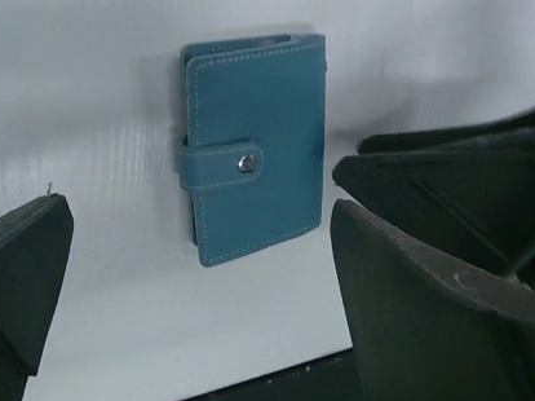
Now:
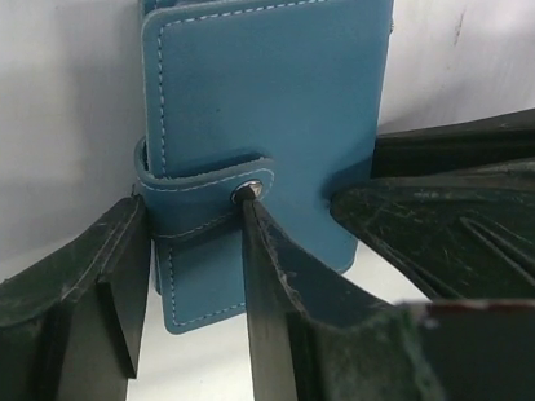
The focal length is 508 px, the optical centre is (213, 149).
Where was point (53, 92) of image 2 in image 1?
[131, 106]
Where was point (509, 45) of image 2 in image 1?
[421, 87]
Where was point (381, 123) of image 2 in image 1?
[335, 137]
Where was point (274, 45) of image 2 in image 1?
[258, 78]
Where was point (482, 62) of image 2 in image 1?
[403, 98]
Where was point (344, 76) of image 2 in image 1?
[302, 99]
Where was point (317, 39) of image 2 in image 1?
[283, 75]
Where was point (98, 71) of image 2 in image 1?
[157, 95]
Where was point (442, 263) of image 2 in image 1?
moved
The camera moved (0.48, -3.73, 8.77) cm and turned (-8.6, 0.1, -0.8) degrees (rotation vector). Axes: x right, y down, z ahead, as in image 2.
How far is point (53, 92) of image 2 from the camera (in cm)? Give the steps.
Match in image 1: (131, 106)
Lens distortion: small
Corrected for the turn = (131, 106) rotated by (8.6, -0.1, 0.8) degrees = (129, 26)
Disparity in x = 129 − 53 = 76 px
Pixels from centre = 129 − 213 = -84 px
Depth = (focal length × move right − pixels from centre × move ahead) ÷ disparity = (508 × 0.48 − (-84) × 8.77) ÷ 76 = (243.84 − (-736.68)) ÷ 76 = 980.52 ÷ 76 = 12.9 cm
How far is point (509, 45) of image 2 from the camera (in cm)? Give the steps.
Match in image 1: (421, 87)
Lens distortion: small
Corrected for the turn = (421, 87) rotated by (8.6, -0.1, 0.8) degrees = (428, 11)
Disparity in x = 428 − 509 = -81 px
Pixels from centre = 428 − 213 = 215 px
Depth = (focal length × move right − pixels from centre × move ahead) ÷ disparity = (508 × 0.48 − 215 × 8.77) ÷ (-81) = (243.84 − 1885.55) ÷ (-81) = -1641.71 ÷ (-81) = 20.3 cm
